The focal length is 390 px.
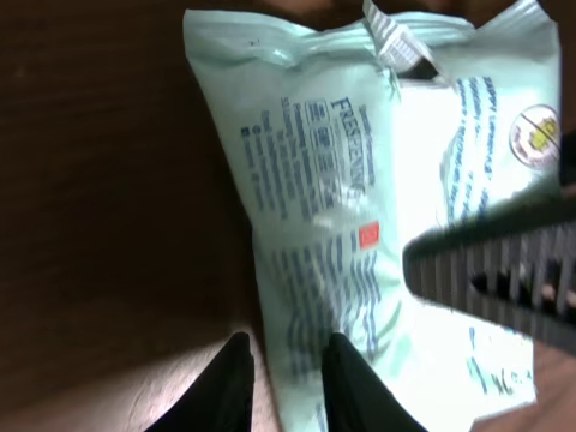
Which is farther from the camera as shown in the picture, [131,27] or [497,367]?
[497,367]

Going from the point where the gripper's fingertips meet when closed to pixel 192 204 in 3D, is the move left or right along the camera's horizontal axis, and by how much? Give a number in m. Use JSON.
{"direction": "left", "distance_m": 0.022}

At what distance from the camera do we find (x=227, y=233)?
0.100m

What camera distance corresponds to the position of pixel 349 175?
8.2cm

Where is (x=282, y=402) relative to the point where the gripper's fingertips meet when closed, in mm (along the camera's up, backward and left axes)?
(-13, -3, 0)

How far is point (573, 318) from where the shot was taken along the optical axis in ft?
0.287

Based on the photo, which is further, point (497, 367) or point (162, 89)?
point (497, 367)

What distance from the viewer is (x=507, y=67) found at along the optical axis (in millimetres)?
81

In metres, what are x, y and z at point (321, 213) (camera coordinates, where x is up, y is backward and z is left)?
(0.001, -0.084, -0.007)

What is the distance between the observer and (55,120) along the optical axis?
3.20 inches

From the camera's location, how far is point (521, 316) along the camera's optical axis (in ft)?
0.292

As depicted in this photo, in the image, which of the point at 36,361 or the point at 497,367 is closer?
the point at 36,361

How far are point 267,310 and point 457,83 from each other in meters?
0.065

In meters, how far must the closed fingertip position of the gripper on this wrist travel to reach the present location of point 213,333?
0.020

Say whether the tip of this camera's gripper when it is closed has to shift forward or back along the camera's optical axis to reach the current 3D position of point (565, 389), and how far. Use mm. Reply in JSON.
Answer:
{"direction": "forward", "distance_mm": 74}

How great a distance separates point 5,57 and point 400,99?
0.080 m

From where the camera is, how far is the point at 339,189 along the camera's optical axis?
0.083 m

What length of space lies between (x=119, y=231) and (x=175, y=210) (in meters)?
0.014

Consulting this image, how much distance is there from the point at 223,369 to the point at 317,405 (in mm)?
34

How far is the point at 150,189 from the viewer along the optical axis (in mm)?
91

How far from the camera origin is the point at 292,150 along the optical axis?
8.1cm

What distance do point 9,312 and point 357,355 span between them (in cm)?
7.5

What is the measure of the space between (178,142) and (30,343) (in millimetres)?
56

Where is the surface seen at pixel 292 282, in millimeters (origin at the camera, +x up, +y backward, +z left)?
(-15, -87, -1)

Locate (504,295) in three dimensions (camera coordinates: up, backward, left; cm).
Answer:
(-1.9, -9.1, -5.1)
